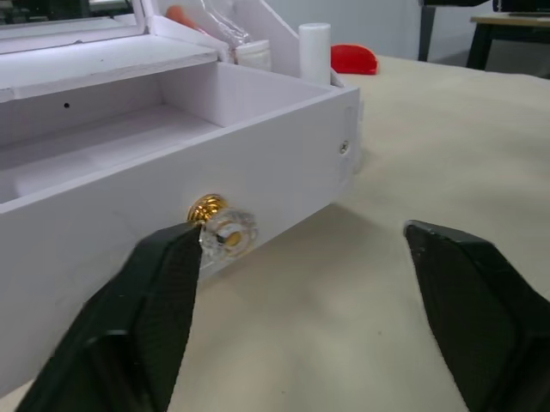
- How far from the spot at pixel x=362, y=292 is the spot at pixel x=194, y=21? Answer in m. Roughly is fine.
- It comes to 0.26 metres.
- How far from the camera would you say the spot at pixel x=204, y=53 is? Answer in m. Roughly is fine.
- Looks like 0.19 metres.
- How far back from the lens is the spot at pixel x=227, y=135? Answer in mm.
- 103 millimetres or so.
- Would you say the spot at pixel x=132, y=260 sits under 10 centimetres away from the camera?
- Yes.
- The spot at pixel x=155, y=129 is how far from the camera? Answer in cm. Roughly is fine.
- Approximately 21 centimetres.
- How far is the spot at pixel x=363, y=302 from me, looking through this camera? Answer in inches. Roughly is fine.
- Roughly 7 inches from the viewpoint.
